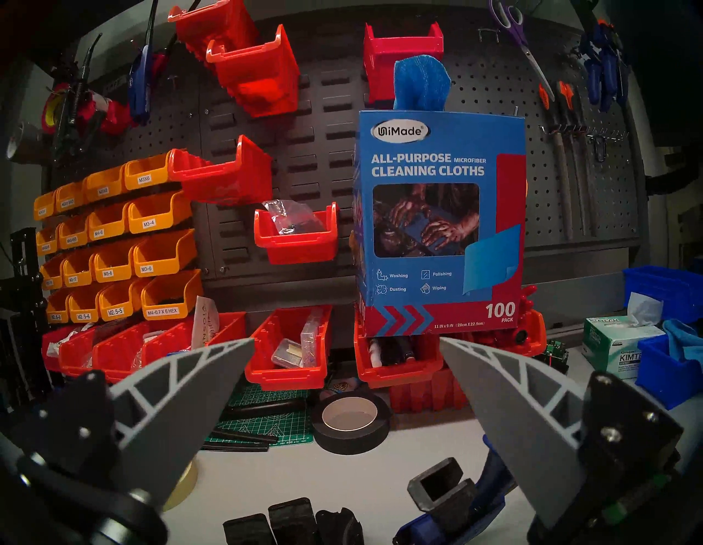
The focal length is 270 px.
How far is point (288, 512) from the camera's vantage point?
19.1cm

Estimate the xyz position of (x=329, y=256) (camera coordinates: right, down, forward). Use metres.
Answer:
(-0.023, -0.017, 0.348)

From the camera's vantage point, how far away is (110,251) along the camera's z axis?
1.488 ft

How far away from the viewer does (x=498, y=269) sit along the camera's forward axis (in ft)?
0.923

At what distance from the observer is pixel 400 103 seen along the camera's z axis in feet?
0.977

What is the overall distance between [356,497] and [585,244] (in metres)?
0.602

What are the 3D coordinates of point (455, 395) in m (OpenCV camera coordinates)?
(0.162, 0.186, 0.376)

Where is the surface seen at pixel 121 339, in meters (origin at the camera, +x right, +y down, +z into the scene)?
(-0.369, 0.114, 0.387)

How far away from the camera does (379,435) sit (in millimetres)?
333

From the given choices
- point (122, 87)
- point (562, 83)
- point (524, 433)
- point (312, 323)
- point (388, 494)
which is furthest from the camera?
point (122, 87)

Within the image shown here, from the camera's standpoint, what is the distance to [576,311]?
1.511 ft

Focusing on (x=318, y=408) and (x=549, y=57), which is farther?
(x=549, y=57)

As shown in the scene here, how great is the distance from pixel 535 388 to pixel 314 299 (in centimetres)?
45.7

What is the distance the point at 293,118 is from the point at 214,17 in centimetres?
20.4

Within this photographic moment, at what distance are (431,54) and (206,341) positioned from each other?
52.4 cm

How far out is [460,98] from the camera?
1.479ft

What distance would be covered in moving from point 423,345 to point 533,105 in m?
0.503

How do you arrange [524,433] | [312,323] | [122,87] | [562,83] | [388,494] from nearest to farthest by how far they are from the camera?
1. [524,433]
2. [388,494]
3. [312,323]
4. [562,83]
5. [122,87]

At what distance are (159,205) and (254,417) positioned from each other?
41.0 centimetres

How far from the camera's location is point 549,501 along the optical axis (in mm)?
49

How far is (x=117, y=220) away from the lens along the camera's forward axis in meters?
0.450

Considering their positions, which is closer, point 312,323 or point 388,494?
point 388,494

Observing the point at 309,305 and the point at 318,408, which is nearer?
the point at 318,408
